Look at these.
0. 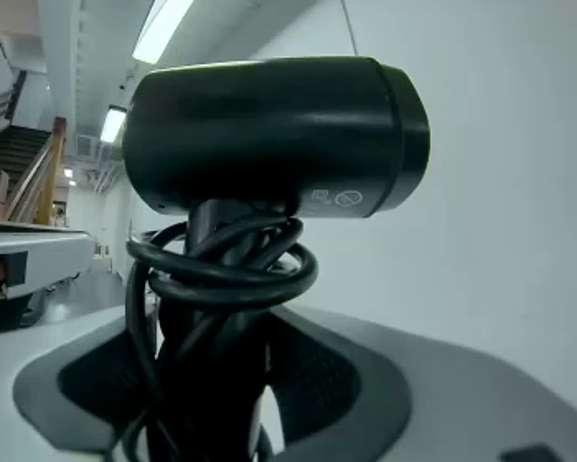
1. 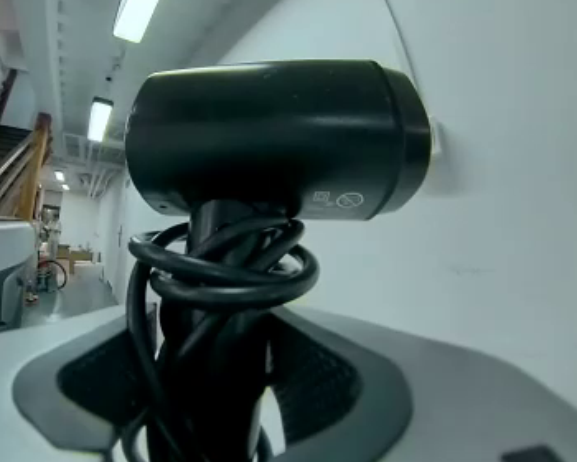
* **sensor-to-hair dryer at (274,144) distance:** 0.09 m.
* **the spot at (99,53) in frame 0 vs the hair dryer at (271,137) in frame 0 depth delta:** 1.20 m.
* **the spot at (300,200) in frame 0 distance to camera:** 0.11 m.
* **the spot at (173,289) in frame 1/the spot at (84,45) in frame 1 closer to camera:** The spot at (173,289) in frame 1.
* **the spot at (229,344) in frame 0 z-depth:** 0.09 m.
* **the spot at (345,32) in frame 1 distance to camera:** 0.61 m.
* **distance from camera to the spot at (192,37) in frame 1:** 1.30 m.
